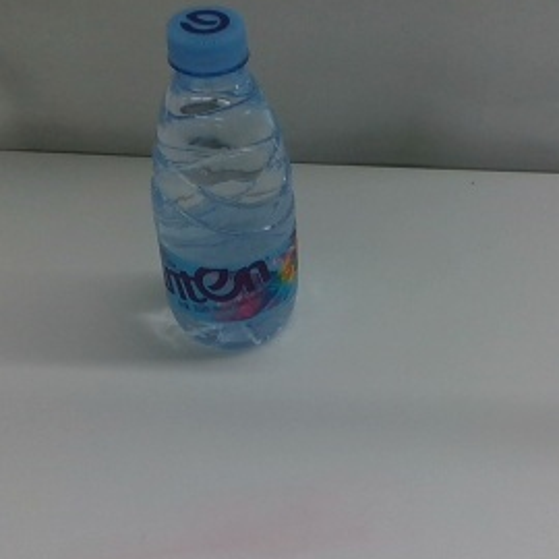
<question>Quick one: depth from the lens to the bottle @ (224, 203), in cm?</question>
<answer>40.6 centimeters</answer>
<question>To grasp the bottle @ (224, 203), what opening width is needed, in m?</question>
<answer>0.062 meters</answer>
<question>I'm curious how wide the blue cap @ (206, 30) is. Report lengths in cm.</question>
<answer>2.9 centimeters</answer>
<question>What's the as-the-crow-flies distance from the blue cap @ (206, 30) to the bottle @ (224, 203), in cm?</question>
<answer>7.7 centimeters</answer>
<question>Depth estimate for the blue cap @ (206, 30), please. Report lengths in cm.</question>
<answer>36.3 centimeters</answer>
